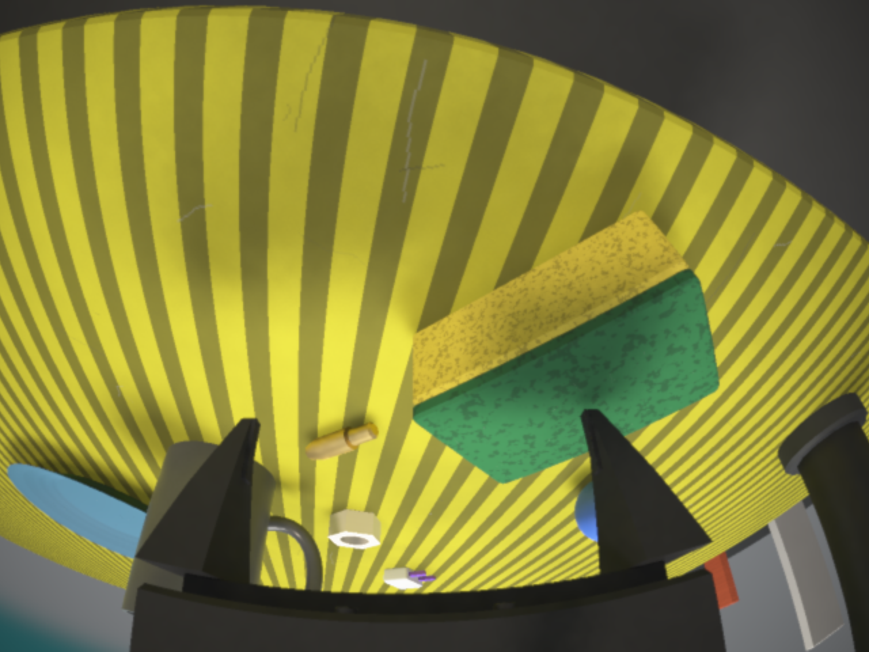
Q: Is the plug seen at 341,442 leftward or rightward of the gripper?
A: Left
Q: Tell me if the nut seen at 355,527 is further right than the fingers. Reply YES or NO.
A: NO
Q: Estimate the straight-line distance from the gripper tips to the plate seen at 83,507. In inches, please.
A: About 16.6 in
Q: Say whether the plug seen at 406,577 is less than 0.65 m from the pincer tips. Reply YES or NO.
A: YES
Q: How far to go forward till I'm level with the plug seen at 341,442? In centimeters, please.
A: About 2.6 cm
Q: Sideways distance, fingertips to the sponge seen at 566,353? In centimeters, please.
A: Right by 4.0 cm
